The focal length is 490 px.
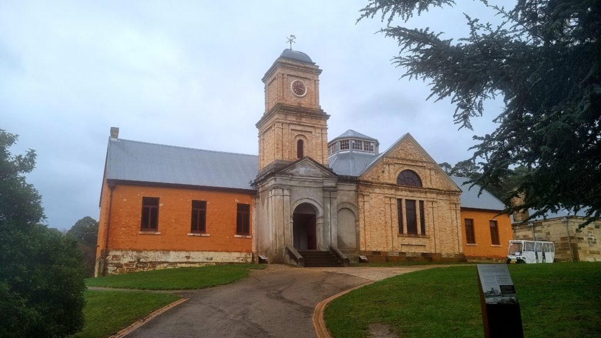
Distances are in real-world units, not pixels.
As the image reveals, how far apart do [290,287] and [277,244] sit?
887 cm

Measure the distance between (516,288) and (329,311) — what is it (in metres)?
4.92

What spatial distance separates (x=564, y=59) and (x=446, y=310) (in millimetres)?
5935

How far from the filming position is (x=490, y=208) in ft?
120

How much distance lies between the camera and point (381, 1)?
1112 centimetres

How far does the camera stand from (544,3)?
1040cm

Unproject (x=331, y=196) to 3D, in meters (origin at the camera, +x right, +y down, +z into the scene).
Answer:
(1.77, 1.60, 27.97)

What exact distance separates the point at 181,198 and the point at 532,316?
70.1 ft

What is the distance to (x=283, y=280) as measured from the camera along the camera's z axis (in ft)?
61.0

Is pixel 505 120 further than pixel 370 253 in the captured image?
No

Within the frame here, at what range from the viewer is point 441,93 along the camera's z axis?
37.8 feet

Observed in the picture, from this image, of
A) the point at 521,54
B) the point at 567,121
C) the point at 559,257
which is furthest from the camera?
the point at 559,257

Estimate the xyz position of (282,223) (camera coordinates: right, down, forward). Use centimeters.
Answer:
(-99, 292, 2612)

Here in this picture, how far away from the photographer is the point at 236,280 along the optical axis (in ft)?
62.3

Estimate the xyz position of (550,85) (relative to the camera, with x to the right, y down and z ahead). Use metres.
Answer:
(5.08, -1.69, 9.90)

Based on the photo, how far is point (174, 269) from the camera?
81.1 ft

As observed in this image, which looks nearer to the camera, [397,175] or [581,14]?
[581,14]

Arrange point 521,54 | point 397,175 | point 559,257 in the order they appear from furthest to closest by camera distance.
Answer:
point 559,257 > point 397,175 > point 521,54

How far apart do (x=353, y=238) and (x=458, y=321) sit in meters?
18.6

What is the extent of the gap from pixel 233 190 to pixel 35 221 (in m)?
18.9

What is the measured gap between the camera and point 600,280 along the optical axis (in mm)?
12523

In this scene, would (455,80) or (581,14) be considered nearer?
(581,14)

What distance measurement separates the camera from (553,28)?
8445 mm
